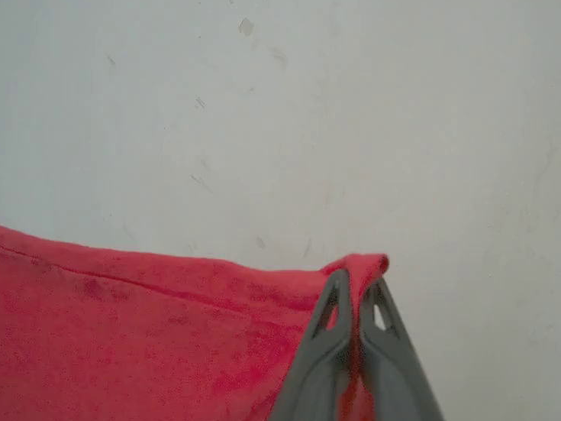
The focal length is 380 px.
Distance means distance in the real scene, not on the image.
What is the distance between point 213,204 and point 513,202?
36.4 cm

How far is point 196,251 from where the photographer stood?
0.548 meters

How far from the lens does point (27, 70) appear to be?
592 millimetres

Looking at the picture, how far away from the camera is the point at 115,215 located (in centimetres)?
59.2

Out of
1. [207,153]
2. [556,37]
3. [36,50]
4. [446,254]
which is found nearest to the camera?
[556,37]

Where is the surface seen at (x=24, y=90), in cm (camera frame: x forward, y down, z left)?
(60.4, -16.7, 35.4)

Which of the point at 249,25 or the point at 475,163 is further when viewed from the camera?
the point at 249,25

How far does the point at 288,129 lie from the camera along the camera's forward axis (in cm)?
44.9

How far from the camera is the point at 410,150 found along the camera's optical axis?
39.4 centimetres

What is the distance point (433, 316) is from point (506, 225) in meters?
0.144

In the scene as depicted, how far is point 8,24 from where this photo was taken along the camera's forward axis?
0.582 m

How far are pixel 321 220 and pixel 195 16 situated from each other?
0.274 meters

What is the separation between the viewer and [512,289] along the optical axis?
0.385m

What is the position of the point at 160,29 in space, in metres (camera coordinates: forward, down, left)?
(0.488, -0.213, 0.138)

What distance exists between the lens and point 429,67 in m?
0.369

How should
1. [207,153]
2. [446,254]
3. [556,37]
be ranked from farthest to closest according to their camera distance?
[207,153] > [446,254] > [556,37]

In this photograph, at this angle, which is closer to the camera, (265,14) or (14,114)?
(265,14)

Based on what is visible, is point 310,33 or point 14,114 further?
point 14,114

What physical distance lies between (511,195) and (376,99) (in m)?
0.176

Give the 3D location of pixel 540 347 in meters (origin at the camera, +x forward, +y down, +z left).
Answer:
(0.392, 0.164, -0.308)

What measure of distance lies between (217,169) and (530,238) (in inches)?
14.92

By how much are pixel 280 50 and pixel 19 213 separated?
0.508m

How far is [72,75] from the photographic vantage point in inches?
22.10
